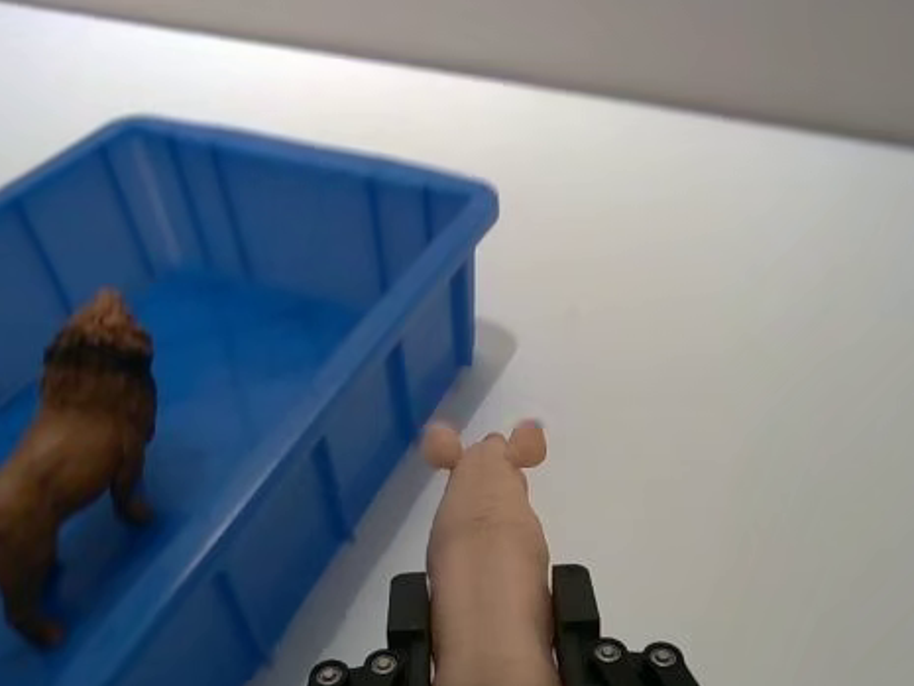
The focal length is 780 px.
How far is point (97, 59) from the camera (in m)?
0.568
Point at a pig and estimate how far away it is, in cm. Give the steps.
Location: (486, 576)
Endpoints: (429, 592), (548, 584)
Size in the image = √((548 - 429)² + (592 - 584)²) = 119 px
Physical size ≈ 2.5 cm
Distance = focal length × physical size / size in the image = 780 × 2.5 / 119 = 16.4 cm
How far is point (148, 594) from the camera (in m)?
0.164
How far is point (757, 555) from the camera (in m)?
0.251
